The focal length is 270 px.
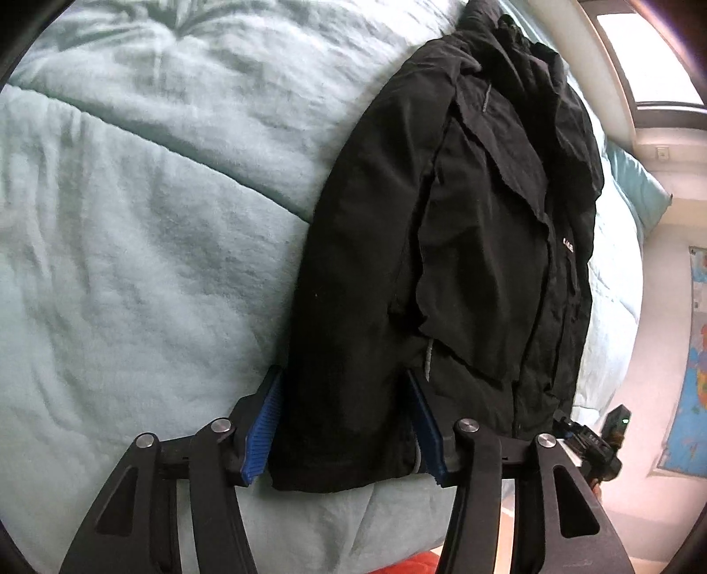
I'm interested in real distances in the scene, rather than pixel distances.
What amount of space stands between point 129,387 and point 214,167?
9.5 cm

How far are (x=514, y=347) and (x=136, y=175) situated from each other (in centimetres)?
27.6

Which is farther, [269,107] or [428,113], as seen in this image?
[428,113]

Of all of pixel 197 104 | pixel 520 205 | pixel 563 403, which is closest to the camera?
pixel 197 104

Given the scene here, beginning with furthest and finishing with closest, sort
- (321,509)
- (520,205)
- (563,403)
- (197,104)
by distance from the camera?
1. (563,403)
2. (520,205)
3. (321,509)
4. (197,104)

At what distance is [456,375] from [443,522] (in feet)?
0.408

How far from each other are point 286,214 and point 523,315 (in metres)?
0.215

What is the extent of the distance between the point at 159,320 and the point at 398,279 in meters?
0.106

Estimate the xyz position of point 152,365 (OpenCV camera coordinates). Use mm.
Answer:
(-76, 25, 83)

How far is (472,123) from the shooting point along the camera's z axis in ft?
0.495

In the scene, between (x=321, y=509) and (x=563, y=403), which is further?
(x=563, y=403)

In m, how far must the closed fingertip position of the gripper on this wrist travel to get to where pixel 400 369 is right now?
0.025

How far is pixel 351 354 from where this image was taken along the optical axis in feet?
0.331

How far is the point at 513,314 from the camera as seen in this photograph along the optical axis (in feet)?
0.651

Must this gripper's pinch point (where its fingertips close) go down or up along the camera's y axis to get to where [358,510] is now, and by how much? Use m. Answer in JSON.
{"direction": "down", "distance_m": 0.081}

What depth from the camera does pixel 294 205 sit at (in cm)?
10.9

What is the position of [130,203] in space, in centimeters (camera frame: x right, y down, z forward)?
(-8.4, -3.8, 7.5)

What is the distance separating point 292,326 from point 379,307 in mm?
35

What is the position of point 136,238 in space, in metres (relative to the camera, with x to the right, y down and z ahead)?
(-0.080, -0.024, 0.078)

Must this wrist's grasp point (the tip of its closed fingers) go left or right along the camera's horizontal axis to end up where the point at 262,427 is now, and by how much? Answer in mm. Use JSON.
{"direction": "left", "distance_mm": 28}

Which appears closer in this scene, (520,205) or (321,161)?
(321,161)

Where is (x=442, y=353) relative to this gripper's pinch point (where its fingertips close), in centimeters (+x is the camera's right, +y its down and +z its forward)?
(5.3, -0.5, 1.8)

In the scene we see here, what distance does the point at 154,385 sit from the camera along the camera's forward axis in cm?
8.4

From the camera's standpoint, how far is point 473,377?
0.173 meters

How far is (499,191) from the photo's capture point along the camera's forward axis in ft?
0.577

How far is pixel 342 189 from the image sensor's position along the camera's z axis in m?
0.107

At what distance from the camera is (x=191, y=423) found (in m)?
0.091
